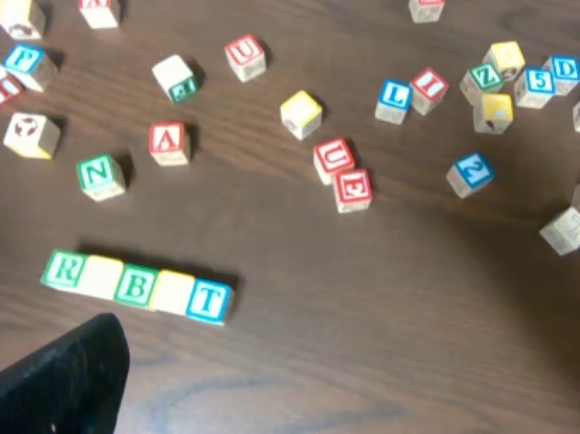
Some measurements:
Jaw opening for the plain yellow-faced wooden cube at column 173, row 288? 31 mm
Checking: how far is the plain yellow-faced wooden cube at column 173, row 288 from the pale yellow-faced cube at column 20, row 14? 333 mm
